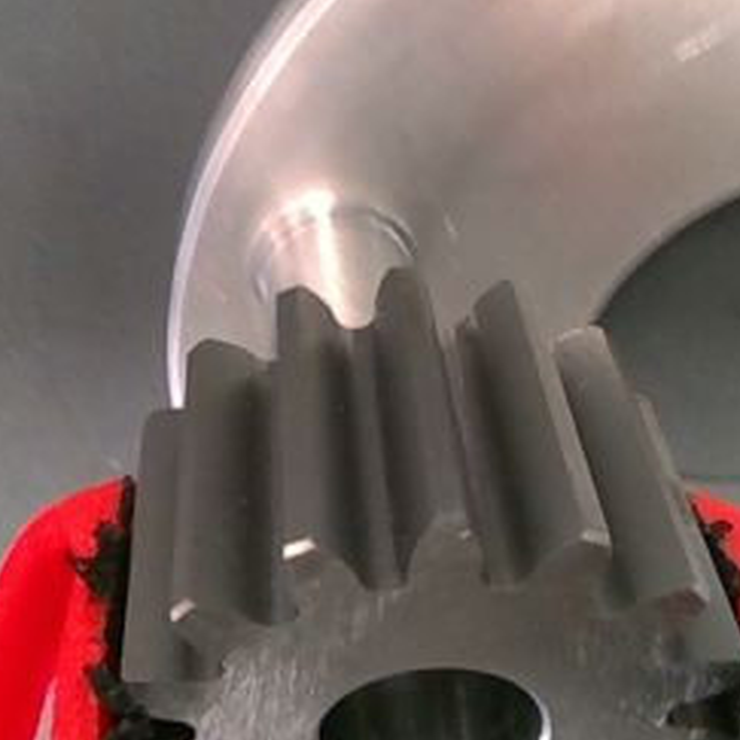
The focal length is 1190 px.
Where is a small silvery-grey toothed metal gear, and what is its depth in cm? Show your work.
Position in the image: (430, 619)
Endpoints: (126, 631), (698, 530)
Size in the image = √((698 − 126)² + (631 − 530)²) = 581 px
True size ≈ 3.7 cm
Depth = focal length × true size / size in the image = 1190 × 3.7 / 581 = 7.6 cm
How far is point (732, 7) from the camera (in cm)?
10.6
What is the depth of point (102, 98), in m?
0.114
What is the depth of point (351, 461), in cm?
7.6
